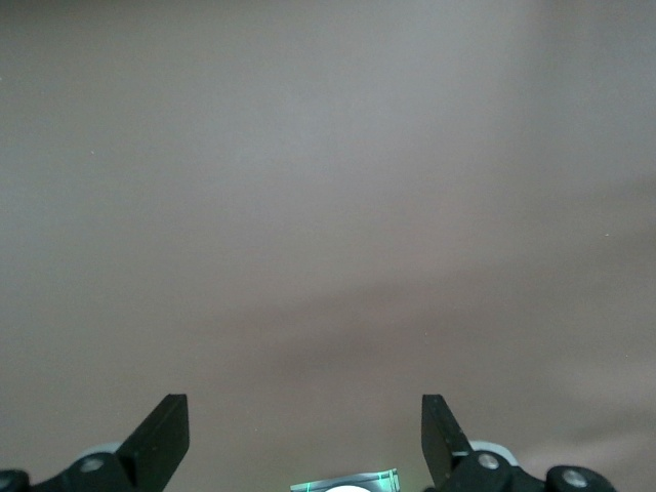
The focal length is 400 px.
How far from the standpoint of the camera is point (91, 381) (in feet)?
2.234

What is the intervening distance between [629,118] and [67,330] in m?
0.988

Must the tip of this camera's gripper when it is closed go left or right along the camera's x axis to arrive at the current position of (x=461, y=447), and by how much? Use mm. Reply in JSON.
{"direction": "right", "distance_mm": 48}

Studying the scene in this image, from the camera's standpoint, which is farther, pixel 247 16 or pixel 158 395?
pixel 158 395

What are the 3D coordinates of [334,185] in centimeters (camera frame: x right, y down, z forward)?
(0.6, -10.5, 63.8)

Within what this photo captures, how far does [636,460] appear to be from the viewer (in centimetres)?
71.6

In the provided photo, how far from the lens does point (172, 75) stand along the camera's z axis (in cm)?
61.0

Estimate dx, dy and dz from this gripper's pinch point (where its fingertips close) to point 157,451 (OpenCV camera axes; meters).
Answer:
(-0.044, 0.001, -0.041)

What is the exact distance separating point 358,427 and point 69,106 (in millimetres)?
712

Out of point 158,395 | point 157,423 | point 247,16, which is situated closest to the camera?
point 157,423

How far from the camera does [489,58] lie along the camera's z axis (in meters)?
0.613

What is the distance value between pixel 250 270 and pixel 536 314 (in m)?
0.490

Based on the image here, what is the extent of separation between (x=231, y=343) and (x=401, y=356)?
0.291 m

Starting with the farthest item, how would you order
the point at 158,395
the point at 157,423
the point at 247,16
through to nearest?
the point at 158,395 → the point at 247,16 → the point at 157,423

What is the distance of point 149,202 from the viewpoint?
0.638m

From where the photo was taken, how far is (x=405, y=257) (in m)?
0.657

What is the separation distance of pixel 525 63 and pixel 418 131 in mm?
195

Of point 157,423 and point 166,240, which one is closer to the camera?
point 157,423

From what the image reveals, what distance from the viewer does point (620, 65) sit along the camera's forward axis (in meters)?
0.617

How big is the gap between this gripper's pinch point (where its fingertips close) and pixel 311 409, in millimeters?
572

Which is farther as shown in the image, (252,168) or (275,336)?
(275,336)

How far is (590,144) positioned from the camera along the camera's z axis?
0.634 m

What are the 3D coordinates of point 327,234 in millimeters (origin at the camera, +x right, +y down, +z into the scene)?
(-6, -27, 649)

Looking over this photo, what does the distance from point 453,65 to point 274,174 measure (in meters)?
0.328

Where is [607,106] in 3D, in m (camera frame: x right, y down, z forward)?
(0.439, -0.230, 0.626)

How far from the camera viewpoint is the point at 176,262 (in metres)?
0.653

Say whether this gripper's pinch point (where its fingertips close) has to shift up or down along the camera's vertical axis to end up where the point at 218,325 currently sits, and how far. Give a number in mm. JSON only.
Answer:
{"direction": "down", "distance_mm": 64}
